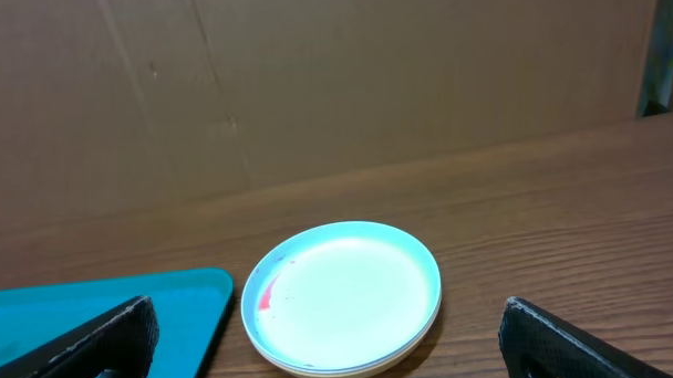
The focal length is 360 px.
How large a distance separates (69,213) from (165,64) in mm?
369

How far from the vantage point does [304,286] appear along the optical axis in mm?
366

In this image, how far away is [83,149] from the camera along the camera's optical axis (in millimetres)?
624

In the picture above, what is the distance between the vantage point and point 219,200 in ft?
2.06

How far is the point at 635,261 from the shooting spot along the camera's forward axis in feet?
1.06

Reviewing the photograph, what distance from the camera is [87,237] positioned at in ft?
1.98

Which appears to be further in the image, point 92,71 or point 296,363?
point 92,71

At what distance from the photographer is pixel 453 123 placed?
59.8cm

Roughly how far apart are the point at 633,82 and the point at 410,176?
37.6 cm

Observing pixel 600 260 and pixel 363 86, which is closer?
pixel 600 260

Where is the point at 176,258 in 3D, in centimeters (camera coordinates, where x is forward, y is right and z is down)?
(48.8, -22.0, 9.5)

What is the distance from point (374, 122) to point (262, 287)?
13.61 inches

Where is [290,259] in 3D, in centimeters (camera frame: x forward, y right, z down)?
(39.5, -5.1, 7.7)

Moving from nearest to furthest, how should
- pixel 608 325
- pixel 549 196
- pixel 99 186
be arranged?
pixel 608 325 → pixel 549 196 → pixel 99 186

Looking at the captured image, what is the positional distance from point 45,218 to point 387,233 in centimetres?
69.1

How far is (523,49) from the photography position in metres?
0.54

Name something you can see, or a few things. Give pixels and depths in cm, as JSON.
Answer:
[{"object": "teal tray", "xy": [110, 296], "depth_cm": 43.1}, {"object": "top plate", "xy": [352, 291], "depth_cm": 34.9}, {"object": "bench", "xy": [551, 230], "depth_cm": 38.2}, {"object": "cardboard wall", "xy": [309, 75], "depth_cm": 56.7}]

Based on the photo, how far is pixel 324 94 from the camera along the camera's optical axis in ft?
1.91
